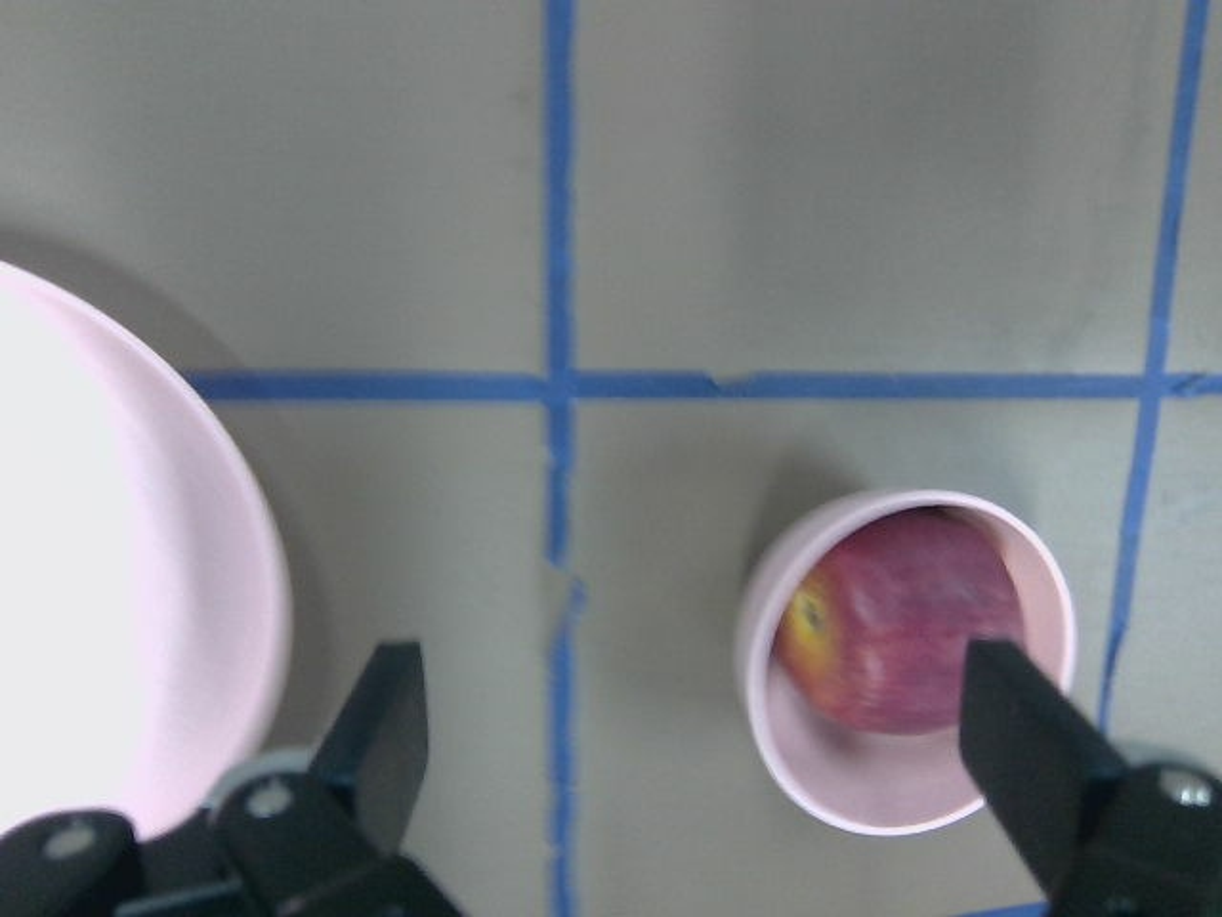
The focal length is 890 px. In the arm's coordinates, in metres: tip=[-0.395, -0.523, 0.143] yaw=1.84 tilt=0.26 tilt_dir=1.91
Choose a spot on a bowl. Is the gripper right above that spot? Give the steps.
Bowl: at (863, 782)
Spot straight below the gripper: (556, 490)
Gap right in the picture ≈ 0.097 m
Gap up in the picture ≈ -0.102 m
Picture right, in the arm's axes = (cos(yaw), sin(yaw)) = (cos(1.84), sin(1.84)) = (-0.266, 0.964)
Picture up, in the arm's axes = (-sin(yaw), cos(yaw)) = (-0.964, -0.266)
Move = gap right · picture right + gap up · picture up = 0.097 · (-0.266, 0.964) + (-0.102) · (-0.964, -0.266) = (0.073, 0.121) m
Target = tip + move = (-0.395, -0.523) + (0.073, 0.121) = (-0.322, -0.402) m
Distance to move = √(0.073² + 0.121²) = 0.141 m
Lined up (within 0.02 m)? 0.141 ≥ 0.02, so no
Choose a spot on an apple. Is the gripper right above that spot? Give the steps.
Apple: at (881, 621)
Spot straight below the gripper: (556, 490)
Gap right in the picture ≈ 0.091 m
Gap up in the picture ≈ -0.035 m
Picture right, in the arm's axes = (cos(yaw), sin(yaw)) = (cos(1.84), sin(1.84)) = (-0.266, 0.964)
Picture up, in the arm's axes = (-sin(yaw), cos(yaw)) = (-0.964, -0.266)
Move = gap right · picture right + gap up · picture up = 0.091 · (-0.266, 0.964) + (-0.035) · (-0.964, -0.266) = (0.010, 0.097) m
Target = tip + move = (-0.395, -0.523) + (0.010, 0.097) = (-0.385, -0.426) m
Distance to move = √(0.010² + 0.097²) = 0.098 m
Lined up (within 0.02 m)? 0.098 ≥ 0.02, so no
